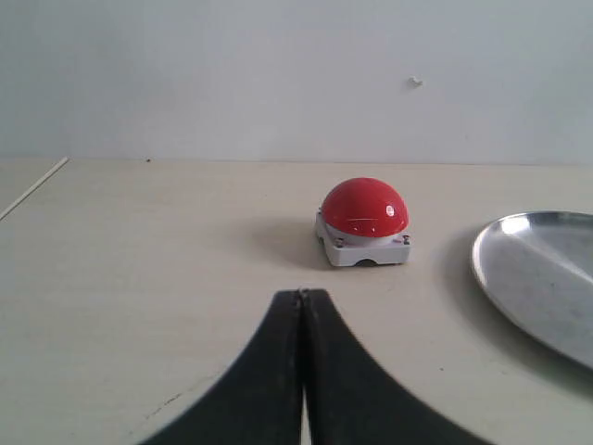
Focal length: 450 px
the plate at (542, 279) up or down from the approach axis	Down
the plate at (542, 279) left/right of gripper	Right
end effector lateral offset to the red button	Right 7 cm
